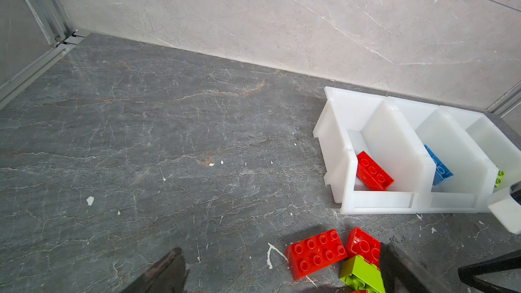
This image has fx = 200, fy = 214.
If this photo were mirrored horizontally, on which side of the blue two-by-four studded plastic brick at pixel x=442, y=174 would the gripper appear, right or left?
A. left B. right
B.
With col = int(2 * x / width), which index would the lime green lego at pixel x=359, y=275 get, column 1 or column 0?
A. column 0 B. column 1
B.
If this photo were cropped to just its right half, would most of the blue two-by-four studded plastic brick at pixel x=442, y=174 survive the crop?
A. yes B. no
A.
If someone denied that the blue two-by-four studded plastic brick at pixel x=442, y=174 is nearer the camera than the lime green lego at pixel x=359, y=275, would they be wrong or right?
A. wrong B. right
B.
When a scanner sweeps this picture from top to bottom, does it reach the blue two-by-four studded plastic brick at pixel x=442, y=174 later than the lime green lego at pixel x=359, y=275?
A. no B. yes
A.
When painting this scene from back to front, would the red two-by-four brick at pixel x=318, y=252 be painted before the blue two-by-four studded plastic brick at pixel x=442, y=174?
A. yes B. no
B.
